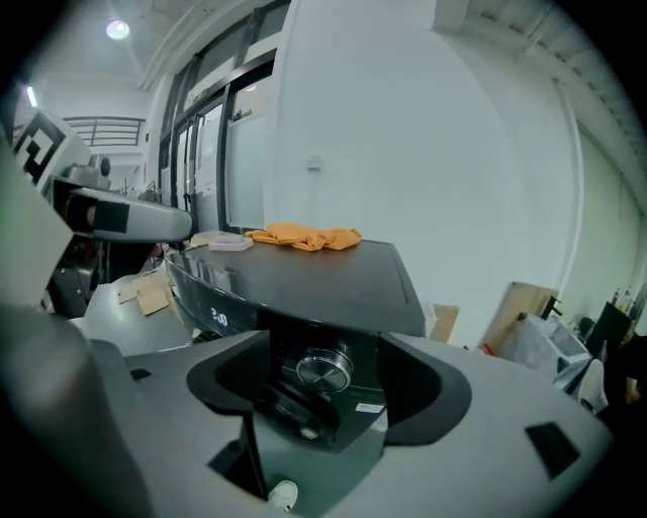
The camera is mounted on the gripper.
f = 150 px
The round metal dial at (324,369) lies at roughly 14.8 centimetres from the camera.
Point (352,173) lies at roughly 78.9 centimetres from the camera.
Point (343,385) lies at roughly 14.7 centimetres from the camera.
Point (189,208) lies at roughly 184.1 centimetres from the camera.
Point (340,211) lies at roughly 87.9 centimetres from the camera.
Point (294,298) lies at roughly 20.5 centimetres from the camera.
